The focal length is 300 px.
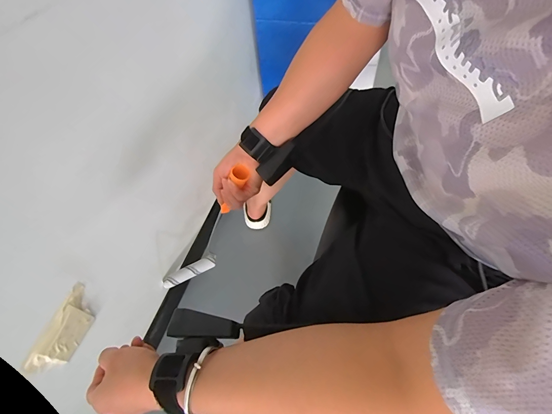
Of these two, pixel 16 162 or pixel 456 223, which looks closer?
pixel 456 223

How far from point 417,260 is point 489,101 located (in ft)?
0.620

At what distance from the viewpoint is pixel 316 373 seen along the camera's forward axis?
22.9cm

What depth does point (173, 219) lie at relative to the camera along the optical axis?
0.819 meters

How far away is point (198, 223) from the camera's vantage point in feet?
3.173

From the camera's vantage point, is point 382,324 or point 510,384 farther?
point 382,324

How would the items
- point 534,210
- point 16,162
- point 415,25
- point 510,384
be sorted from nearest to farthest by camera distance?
1. point 510,384
2. point 534,210
3. point 415,25
4. point 16,162

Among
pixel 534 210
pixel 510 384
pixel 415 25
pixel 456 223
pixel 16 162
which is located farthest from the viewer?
pixel 16 162

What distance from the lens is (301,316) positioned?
1.045 feet

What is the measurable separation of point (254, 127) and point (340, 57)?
155 millimetres

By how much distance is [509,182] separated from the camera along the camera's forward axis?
0.574 ft

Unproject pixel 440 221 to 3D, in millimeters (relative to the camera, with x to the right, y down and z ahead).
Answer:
(126, 11, 226)

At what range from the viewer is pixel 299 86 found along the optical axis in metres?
0.419

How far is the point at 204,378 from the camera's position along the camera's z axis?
25.0cm

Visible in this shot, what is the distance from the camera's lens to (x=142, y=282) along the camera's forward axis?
29.13 inches

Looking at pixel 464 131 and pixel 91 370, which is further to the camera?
pixel 91 370

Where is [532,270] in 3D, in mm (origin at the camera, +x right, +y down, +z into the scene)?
(134, 33, 155)

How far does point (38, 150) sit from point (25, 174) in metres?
0.044

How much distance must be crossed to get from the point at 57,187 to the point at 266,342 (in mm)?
467

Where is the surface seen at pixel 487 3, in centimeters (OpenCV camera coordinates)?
(13.3, -12.8, 18.6)

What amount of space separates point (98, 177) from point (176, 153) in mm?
240

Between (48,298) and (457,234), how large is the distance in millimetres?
610

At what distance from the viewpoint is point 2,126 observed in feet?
1.379
